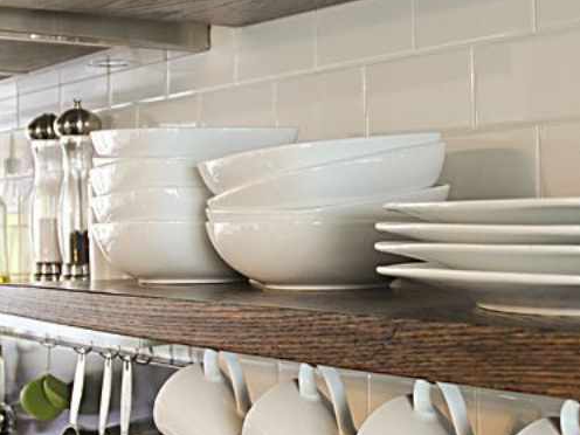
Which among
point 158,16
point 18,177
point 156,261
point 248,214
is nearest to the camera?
point 248,214

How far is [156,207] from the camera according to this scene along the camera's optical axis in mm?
1301

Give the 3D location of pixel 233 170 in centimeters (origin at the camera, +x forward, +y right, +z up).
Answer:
(116, -5, 4)

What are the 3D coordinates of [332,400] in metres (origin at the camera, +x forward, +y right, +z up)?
(1.23, 0.04, -0.18)

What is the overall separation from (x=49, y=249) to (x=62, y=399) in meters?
0.27

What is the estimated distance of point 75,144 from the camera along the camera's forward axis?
1.96 meters

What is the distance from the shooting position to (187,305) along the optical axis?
110 cm

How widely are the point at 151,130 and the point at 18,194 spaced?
3.60 ft

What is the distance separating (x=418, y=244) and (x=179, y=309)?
0.31m

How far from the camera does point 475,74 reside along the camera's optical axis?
1.25 m

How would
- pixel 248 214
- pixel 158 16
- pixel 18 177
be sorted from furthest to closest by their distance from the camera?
1. pixel 18 177
2. pixel 158 16
3. pixel 248 214

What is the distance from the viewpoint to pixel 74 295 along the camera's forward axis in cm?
131

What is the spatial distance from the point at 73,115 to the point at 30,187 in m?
0.40

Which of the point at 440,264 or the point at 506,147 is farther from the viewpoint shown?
the point at 506,147

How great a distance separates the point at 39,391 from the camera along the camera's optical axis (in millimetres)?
2110

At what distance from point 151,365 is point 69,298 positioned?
0.52m

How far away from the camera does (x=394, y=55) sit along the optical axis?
4.43 ft

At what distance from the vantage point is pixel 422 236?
87 centimetres

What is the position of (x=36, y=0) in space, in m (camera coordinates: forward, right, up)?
(1.44, -0.30, 0.25)

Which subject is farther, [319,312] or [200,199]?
[200,199]

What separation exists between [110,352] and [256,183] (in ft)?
2.90

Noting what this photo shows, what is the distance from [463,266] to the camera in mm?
860

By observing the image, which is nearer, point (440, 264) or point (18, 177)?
point (440, 264)
